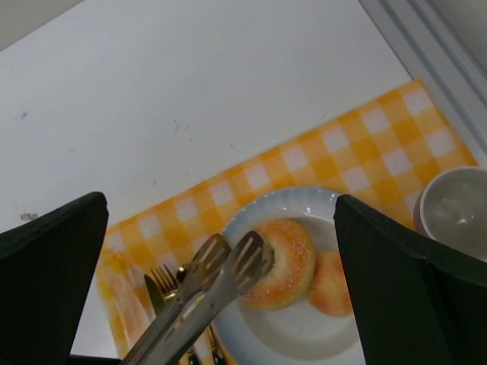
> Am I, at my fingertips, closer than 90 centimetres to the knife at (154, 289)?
Yes.
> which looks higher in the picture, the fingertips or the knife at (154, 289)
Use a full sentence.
The fingertips are higher in the picture.
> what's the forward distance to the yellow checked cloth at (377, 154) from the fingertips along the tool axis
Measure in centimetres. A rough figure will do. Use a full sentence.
The approach depth from the fingertips to the yellow checked cloth at (377, 154) is about 21 centimetres.
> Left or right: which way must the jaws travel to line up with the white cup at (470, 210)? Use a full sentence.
The lateral correction needed for the white cup at (470, 210) is to the right.
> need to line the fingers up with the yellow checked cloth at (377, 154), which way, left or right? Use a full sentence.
To bring the tool in line with the yellow checked cloth at (377, 154), nudge it right.
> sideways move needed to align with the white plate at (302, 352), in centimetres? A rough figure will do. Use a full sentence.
Measured sideways from the fingers, the position of the white plate at (302, 352) is 8 centimetres to the right.
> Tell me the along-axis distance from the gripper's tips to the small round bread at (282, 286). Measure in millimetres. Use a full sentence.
The along-axis distance from the fingertips to the small round bread at (282, 286) works out to 68 millimetres.
